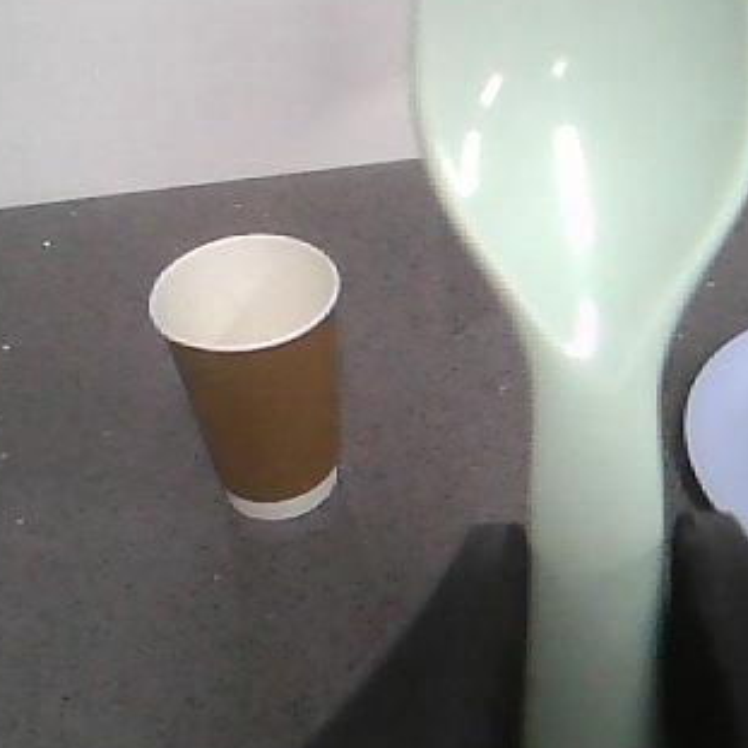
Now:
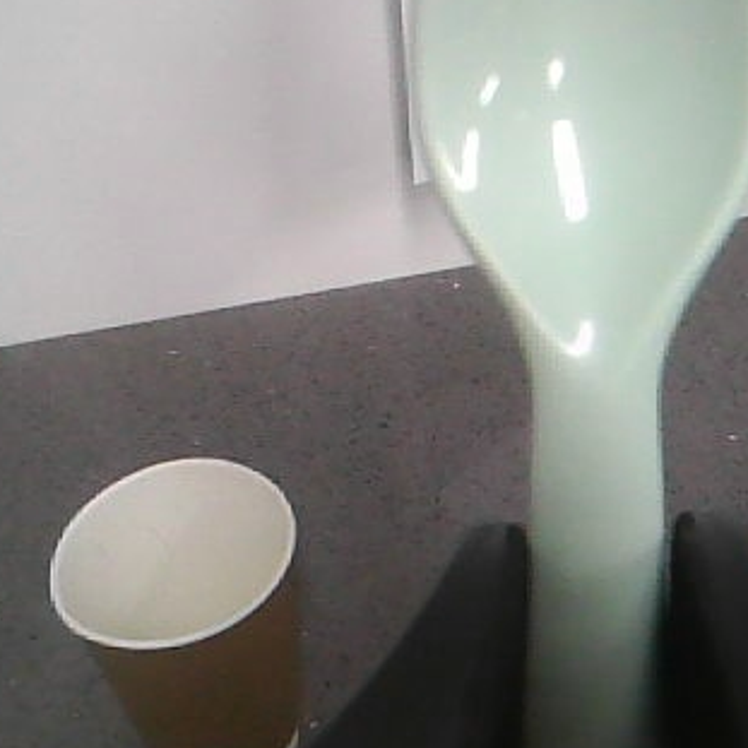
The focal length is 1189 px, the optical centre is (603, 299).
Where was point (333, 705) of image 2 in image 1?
[364, 457]
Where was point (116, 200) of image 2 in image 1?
[194, 70]
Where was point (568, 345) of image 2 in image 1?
moved
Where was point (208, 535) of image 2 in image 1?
[269, 297]
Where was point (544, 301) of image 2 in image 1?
moved
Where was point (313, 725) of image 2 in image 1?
[348, 470]
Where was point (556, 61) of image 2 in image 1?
moved
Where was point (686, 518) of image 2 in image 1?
on the gripper
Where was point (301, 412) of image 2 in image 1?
[345, 253]
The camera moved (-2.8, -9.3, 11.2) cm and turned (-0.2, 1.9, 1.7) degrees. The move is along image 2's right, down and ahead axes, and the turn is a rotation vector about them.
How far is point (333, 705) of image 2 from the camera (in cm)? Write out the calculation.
Match in image 1: (364, 457)
Lens distortion: small
With the camera's turn undone = (364, 457) rotated by (0.2, -1.9, -1.7) degrees = (328, 462)
Disparity in y = 462 − 705 = -243 px
Pixels from centre = 462 − 299 = 163 px
Depth = (focal length × move down − pixels from centre × move ahead) / disparity = (1189 × (-9.3) − 163 × 11.2) / (-243) = (-11057.7 − 1825.6) / (-243) = -12883.3 / (-243) = 53.0 cm
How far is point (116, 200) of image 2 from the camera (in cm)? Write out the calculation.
Match in image 1: (194, 70)
Lens distortion: small
With the camera's turn undone = (194, 70) rotated by (0.2, -1.9, -1.7) degrees = (142, 76)
Disparity in y = 76 − 200 = -124 px
Pixels from centre = 76 − 299 = -223 px
Depth = (focal length × move down − pixels from centre × move ahead) / disparity = (1189 × (-9.3) − (-223) × 11.2) / (-124) = (-11057.7 − (-2497.6)) / (-124) = -8560.1 / (-124) = 69.0 cm
